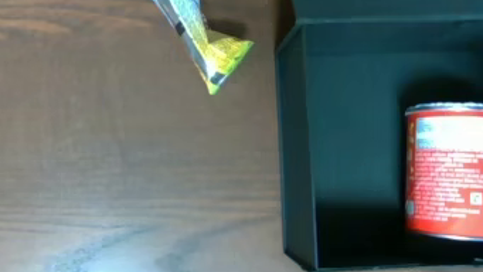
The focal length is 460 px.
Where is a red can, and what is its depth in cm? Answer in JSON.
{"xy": [455, 143], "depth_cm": 34.3}
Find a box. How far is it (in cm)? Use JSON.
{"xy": [429, 12], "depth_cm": 33.4}
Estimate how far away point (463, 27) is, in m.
0.346
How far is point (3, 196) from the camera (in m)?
0.411
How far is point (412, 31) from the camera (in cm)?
35.6
